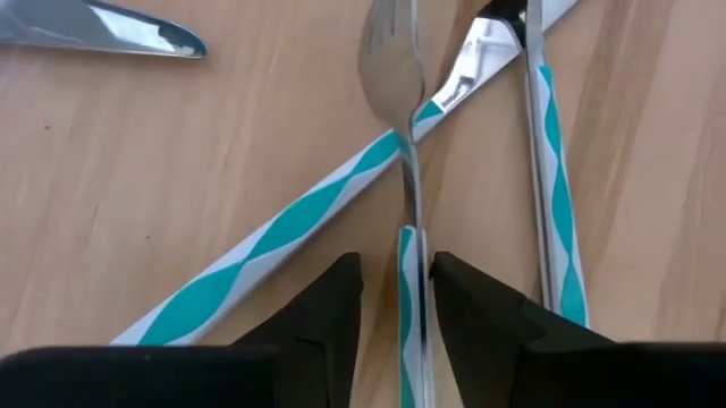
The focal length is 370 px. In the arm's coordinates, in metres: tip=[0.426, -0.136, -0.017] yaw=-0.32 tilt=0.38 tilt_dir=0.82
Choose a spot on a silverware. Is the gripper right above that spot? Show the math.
Silverware: pixel (79, 24)
Where the gripper would land: (399, 271)
Error right in the image ~ -0.080 m
Error up in the image ~ 0.062 m
Image right, in the arm's axes = (cos(yaw), sin(yaw)) = (cos(-0.32), sin(-0.32)) = (0.949, -0.315)
Image up, in the arm's axes = (-sin(yaw), cos(yaw)) = (0.315, 0.949)
Move = error right * image right + error up * image up = -0.080 * (0.949, -0.315) + 0.062 * (0.315, 0.949) = (-0.056, 0.084) m
New position = tip + move = (0.426, -0.136) + (-0.056, 0.084) = (0.370, -0.052) m
Distance to move = sqrt((-0.056)**2 + 0.084**2) = 0.101 m
Lined up (within 0.02 m)? 0.101 >= 0.02, so no
